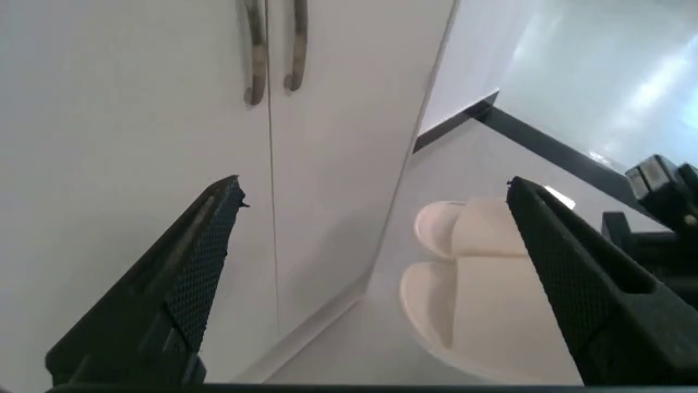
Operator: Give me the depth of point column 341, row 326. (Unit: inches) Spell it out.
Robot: twenty-nine inches
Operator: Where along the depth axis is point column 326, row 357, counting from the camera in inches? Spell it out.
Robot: twenty-seven inches
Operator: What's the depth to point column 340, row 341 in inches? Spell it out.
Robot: twenty-eight inches
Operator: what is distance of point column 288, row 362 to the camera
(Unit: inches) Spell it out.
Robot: twenty-six inches
